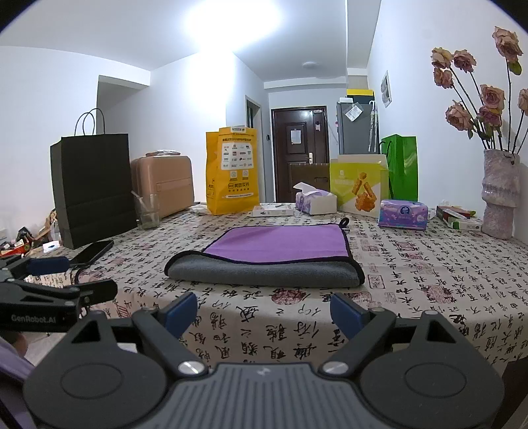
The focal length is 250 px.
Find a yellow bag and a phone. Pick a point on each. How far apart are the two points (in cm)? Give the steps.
Yellow bag: at (231, 173), depth ~ 81.6 cm
Phone: at (96, 249), depth ~ 50.2 cm
Offset in the image plane ~ 39.3 cm
Depth offset = 81.6 - 50.2 = 31.4 cm
Straight-line distance = sqrt(offset in the image plane**2 + depth offset**2) = sqrt(39.3**2 + 31.4**2) = 50.3 cm
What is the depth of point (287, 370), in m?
0.055
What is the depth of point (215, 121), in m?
2.968
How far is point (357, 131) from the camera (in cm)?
299.0
